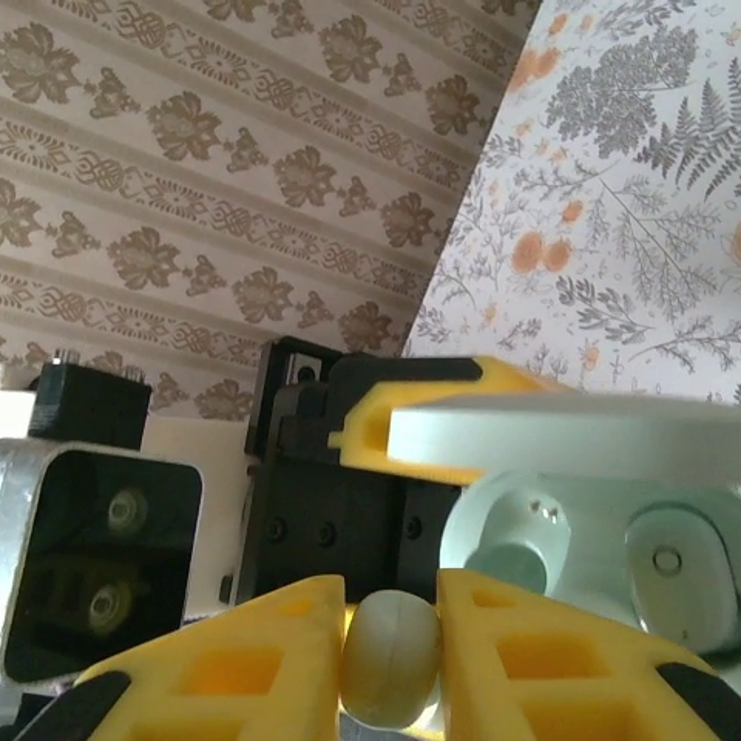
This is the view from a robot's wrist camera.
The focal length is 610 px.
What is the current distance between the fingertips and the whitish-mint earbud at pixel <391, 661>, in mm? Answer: 13
